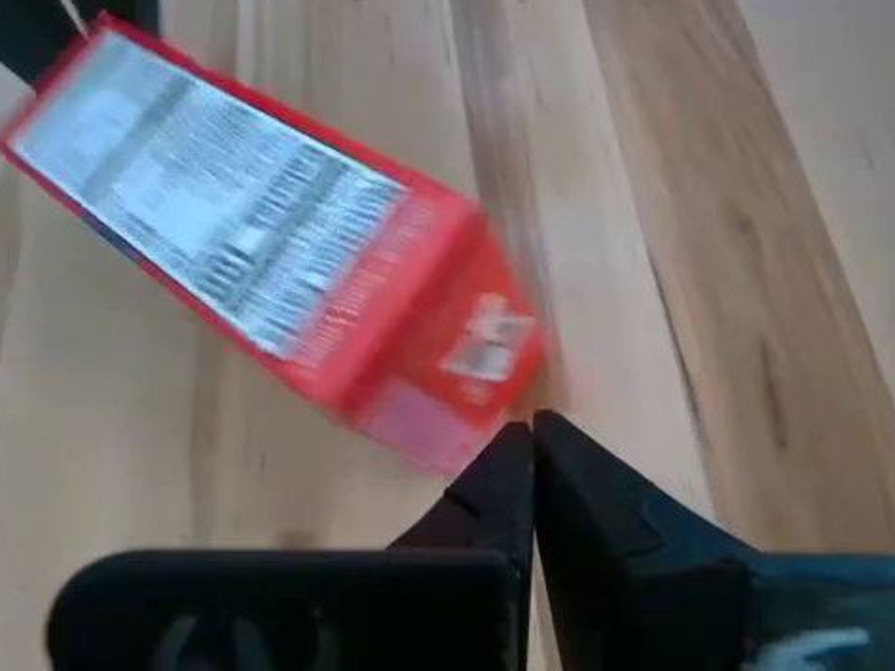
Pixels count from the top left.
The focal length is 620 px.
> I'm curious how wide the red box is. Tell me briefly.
Approximately 1.7 in.
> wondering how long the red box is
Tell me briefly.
About 5.4 in.
